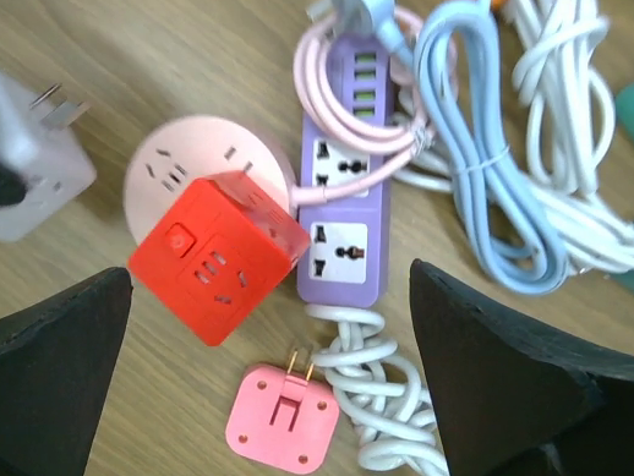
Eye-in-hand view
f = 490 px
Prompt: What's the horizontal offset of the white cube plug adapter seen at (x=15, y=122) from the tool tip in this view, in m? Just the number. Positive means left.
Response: +0.107

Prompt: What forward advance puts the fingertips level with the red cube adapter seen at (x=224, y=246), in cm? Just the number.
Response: 4.7

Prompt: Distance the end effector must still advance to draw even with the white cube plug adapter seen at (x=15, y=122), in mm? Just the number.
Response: 77

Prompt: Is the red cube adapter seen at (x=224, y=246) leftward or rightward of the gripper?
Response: left

